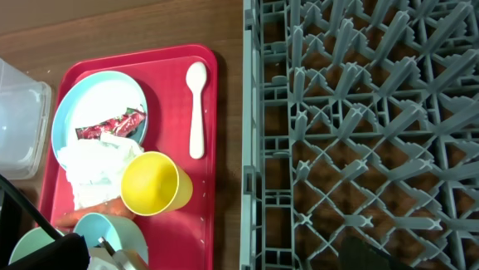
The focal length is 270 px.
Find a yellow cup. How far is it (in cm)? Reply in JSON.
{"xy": [157, 188], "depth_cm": 38.3}
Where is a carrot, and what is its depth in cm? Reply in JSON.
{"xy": [113, 208], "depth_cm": 37.4}
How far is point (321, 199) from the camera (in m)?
0.326
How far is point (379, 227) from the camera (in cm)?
30.7
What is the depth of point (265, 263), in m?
0.329
